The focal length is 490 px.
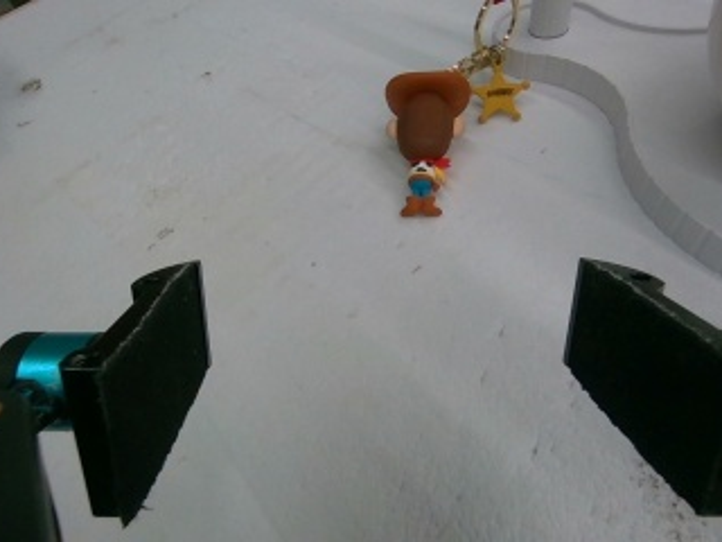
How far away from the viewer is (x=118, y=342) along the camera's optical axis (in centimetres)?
6.9

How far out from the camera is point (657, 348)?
0.081 meters

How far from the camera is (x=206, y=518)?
154mm

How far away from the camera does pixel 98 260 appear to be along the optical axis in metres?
0.233

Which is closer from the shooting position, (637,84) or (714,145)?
(714,145)

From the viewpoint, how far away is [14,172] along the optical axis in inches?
11.61

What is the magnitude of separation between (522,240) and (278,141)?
0.466 ft

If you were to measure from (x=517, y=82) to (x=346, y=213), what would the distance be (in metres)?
0.125

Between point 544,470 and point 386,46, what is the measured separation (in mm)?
261

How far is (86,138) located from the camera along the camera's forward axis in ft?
0.994

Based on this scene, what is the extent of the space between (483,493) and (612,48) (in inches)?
8.86

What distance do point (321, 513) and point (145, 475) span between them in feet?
0.297

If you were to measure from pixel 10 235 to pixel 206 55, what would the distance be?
0.180 m

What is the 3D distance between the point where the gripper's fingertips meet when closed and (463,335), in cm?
7.8

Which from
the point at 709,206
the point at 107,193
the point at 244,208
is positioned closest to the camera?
the point at 709,206

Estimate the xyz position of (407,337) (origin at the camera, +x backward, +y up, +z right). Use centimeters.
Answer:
(-18.3, -2.5, 1.7)

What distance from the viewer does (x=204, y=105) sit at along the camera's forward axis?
0.304 meters

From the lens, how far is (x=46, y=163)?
0.294 metres

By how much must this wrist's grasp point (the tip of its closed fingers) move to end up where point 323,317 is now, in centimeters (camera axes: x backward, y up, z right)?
(-8.1, -1.2, -1.8)

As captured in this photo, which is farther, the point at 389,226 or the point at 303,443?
the point at 389,226

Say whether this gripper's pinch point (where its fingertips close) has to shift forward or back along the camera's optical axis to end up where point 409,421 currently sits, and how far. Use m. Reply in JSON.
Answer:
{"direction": "forward", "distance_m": 0.051}

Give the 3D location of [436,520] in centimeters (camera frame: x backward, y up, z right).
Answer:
(-14.5, -7.3, 2.2)

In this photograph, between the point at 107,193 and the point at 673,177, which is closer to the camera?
the point at 673,177

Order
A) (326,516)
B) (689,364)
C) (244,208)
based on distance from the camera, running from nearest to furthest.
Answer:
(689,364), (326,516), (244,208)

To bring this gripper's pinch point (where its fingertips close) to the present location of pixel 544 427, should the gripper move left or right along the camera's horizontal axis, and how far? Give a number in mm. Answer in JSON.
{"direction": "right", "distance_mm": 54}

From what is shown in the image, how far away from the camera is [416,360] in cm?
17.7

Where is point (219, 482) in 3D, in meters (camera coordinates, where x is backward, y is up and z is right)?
(-0.161, -0.070, -0.047)
